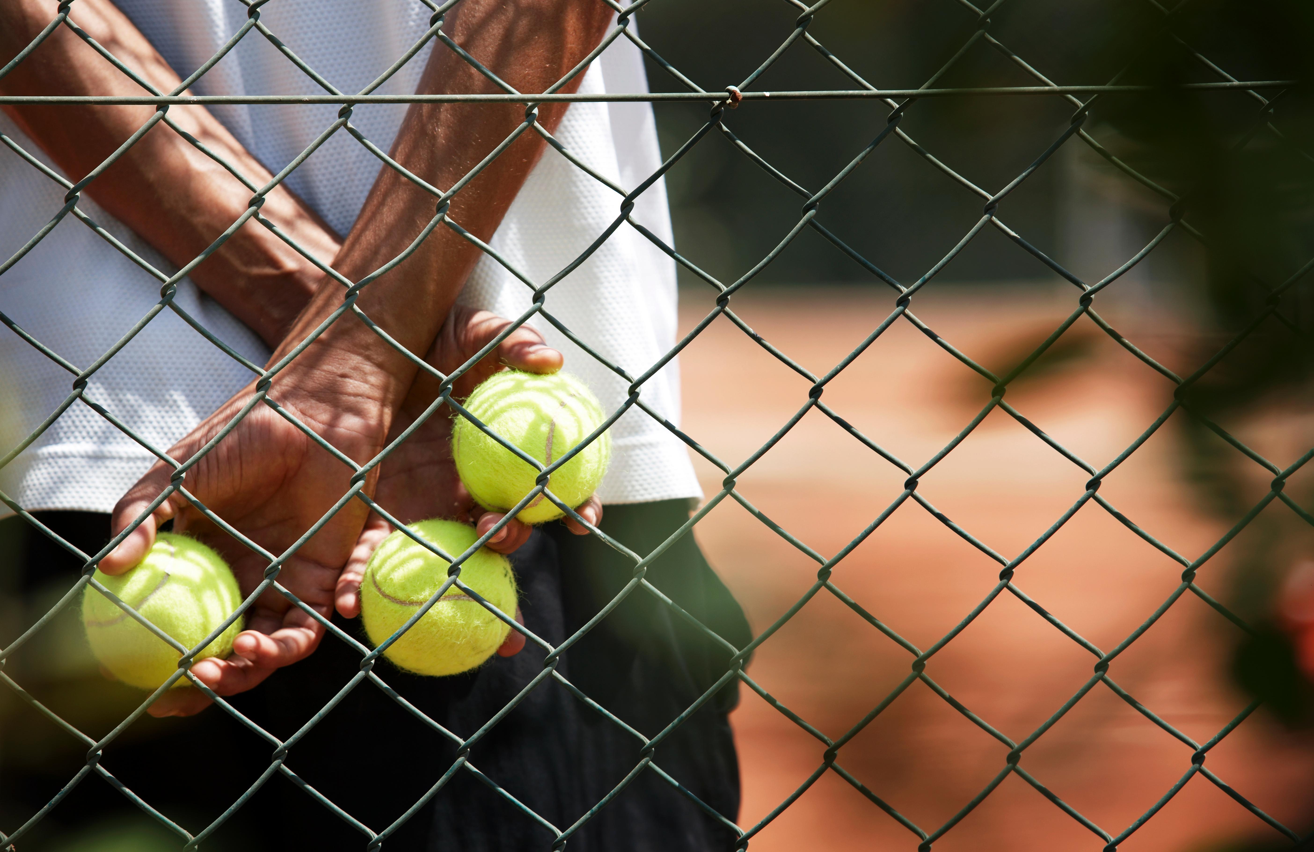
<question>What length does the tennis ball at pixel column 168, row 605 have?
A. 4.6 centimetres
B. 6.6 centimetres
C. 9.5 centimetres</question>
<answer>B</answer>
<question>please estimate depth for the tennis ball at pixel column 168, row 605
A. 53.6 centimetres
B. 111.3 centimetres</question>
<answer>A</answer>
